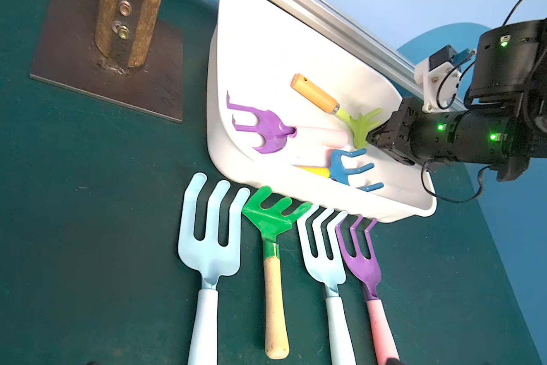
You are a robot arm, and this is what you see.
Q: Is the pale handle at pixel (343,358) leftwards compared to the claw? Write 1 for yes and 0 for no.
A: 0
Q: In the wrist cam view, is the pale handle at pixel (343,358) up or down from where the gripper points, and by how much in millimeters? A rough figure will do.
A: down: 175 millimeters
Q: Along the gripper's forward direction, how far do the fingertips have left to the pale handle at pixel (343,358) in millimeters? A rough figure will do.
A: 121 millimeters
